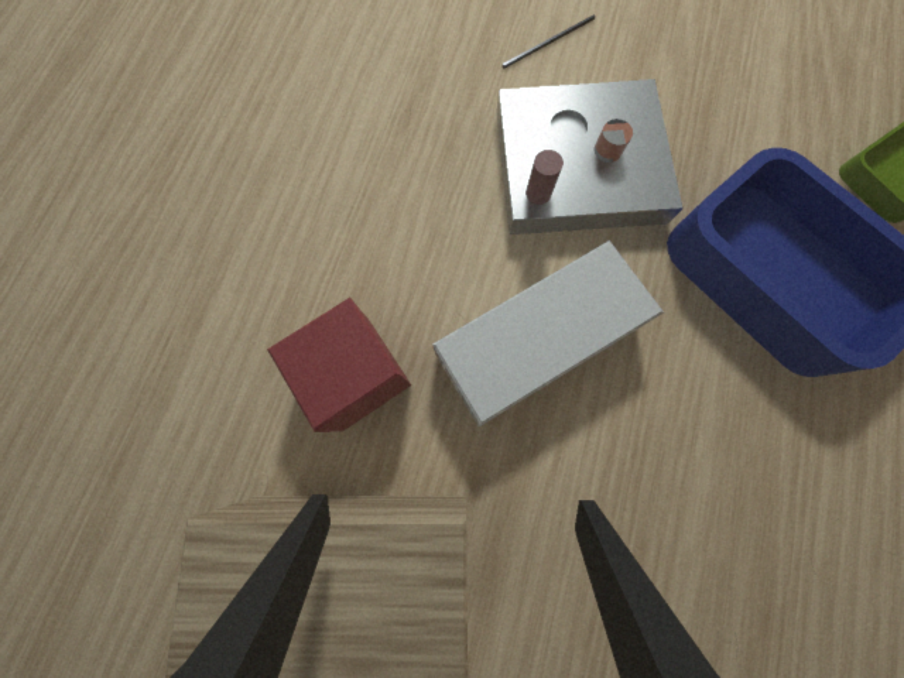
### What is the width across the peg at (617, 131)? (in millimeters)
17

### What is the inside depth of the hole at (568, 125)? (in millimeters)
4

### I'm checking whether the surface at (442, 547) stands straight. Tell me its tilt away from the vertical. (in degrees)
90

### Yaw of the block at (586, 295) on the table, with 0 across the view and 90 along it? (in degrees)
31

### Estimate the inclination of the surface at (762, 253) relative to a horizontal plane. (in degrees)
0

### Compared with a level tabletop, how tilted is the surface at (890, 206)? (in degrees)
90

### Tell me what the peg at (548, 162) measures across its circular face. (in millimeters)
15

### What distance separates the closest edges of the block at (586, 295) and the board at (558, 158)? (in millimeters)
23

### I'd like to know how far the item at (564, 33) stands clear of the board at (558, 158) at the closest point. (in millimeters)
33

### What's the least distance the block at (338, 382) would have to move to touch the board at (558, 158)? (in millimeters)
98

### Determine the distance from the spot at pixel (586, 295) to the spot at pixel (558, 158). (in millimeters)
71

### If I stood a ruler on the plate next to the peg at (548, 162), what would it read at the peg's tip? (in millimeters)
27

